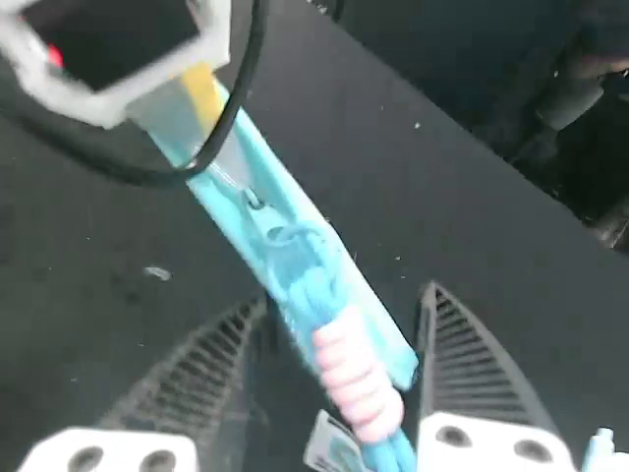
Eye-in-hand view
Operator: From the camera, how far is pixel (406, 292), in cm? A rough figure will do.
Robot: 32 cm
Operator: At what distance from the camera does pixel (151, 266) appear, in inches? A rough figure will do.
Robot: 11 in
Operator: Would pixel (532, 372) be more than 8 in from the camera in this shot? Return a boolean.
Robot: True
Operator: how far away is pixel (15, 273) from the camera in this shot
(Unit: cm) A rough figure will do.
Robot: 26 cm
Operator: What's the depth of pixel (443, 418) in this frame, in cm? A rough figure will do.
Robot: 8 cm
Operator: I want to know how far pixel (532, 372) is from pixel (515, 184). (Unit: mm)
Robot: 181 mm
